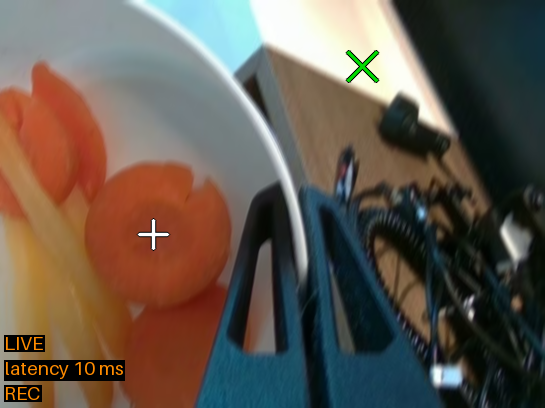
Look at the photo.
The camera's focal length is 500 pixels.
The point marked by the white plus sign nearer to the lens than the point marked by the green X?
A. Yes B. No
A
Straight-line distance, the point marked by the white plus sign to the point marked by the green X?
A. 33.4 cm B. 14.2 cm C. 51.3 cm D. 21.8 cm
C
